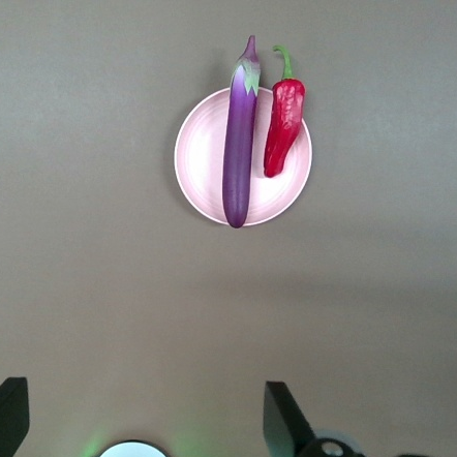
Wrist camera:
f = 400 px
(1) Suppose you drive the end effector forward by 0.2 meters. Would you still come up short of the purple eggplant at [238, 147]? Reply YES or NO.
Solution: YES
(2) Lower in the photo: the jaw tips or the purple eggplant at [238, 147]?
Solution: In the photo, the jaw tips appear lower than the purple eggplant at [238, 147].
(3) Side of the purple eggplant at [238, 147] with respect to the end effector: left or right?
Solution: I'm going with right.
